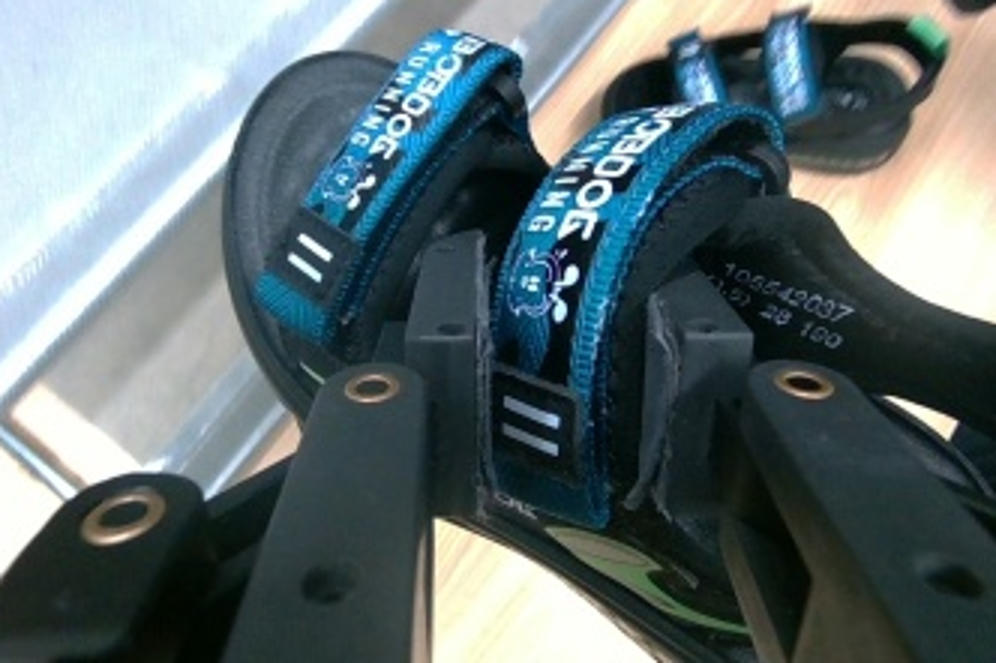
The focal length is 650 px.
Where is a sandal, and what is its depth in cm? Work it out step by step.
Location: (856, 133)
Endpoints: (617, 81), (925, 96)
Apparent size = √((925 − 617)² + (96 − 81)²) = 308 px
Physical size ≈ 16.2 cm
Distance from the camera = focal length × physical size / apparent size = 650 × 16.2 / 308 = 34.2 cm
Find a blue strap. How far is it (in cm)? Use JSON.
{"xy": [427, 112], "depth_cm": 12.3}
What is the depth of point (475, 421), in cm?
8.7
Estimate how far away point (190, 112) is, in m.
0.386
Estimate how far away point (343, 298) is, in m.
0.122
